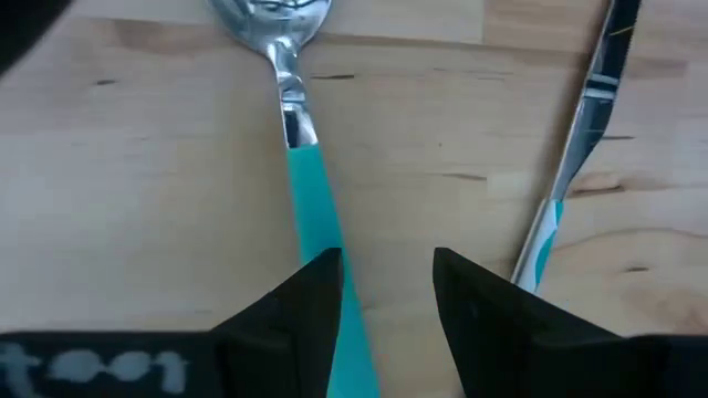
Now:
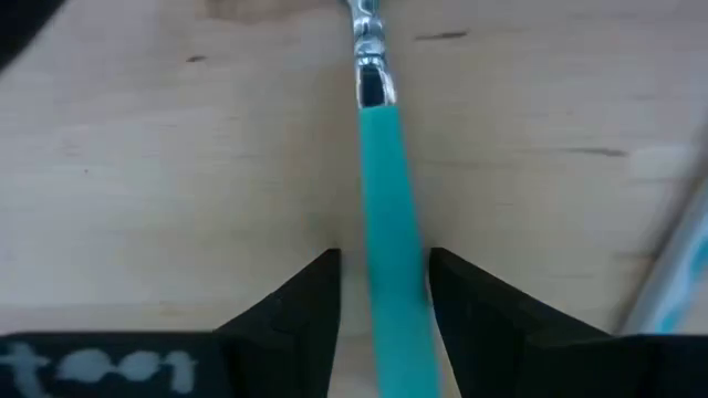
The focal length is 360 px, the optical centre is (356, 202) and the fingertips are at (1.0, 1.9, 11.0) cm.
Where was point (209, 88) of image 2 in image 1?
[120, 110]
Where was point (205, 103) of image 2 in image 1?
[116, 123]
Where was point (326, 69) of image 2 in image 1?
[241, 102]
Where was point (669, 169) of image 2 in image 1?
[516, 191]
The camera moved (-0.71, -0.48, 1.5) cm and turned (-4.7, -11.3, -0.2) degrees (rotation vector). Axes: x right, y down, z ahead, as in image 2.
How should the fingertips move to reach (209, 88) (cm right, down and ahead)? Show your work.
In image 1: (120, 110)
Lens distortion: small
With the camera's turn undone = (120, 110) rotated by (4.7, 11.3, 0.2) degrees = (207, 88)
Shift in x = 207 - 209 = -2 px, too small to triangulate
Depth by eye ≈ 9.6 cm
Right of the camera = (x - centre x) * depth / focal length = (209 - 356) * 9.6 / 360 = -3.9 cm
Down from the camera = (y - centre y) * depth / focal length = (88 - 202) * 9.6 / 360 = -3.0 cm
From the fingertips = (right, down, depth) - fingertips = (-3.9, -3.0, 9.6) - (1.0, 1.9, 11.0) = (-4.9, -4.9, -1.4) cm
Is that point where the fingertips would close? no
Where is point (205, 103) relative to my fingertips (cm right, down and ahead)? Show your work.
In image 1: (116, 123)
Lens distortion: small
With the camera's turn undone = (116, 123) rotated by (4.7, 11.3, 0.2) degrees = (204, 100)
Shift in y = 100 - 103 = -3 px, too small to triangulate
Depth by eye ≈ 9.7 cm
Right of the camera = (x - centre x) * depth / focal length = (205 - 356) * 9.7 / 360 = -4.1 cm
Down from the camera = (y - centre y) * depth / focal length = (103 - 202) * 9.7 / 360 = -2.7 cm
From the fingertips = (right, down, depth) - fingertips = (-4.1, -2.7, 9.7) - (1.0, 1.9, 11.0) = (-5.1, -4.6, -1.3) cm
Is that point where the fingertips would close? no
